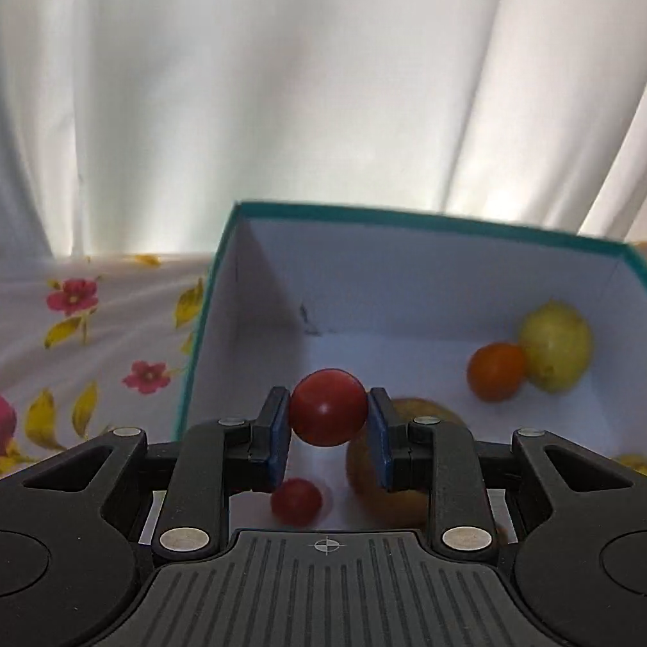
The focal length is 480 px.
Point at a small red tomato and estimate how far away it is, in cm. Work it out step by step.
Pixel: (328, 400)
Endpoints: (328, 369), (328, 446)
Apparent size = 446 - 369 = 77 px
True size ≈ 2.3 cm
Depth = focal length · true size / apparent size = 480 · 2.3 / 77 = 14.3 cm
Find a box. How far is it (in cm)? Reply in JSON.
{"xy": [393, 299], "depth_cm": 33.3}
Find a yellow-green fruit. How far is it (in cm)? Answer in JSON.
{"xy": [556, 340], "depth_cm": 30.1}
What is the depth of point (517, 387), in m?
0.305
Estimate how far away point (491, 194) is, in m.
0.428
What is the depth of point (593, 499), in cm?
6.4
